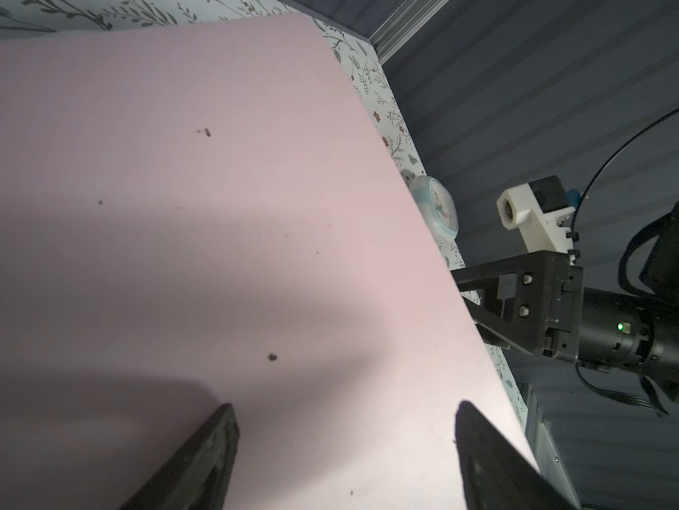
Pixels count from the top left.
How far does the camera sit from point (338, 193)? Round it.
14 cm.

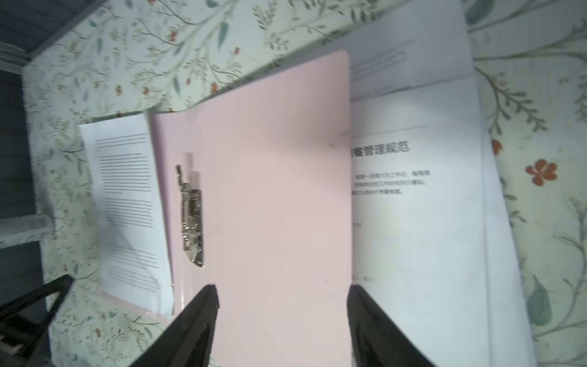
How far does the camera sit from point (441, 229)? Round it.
17 cm.

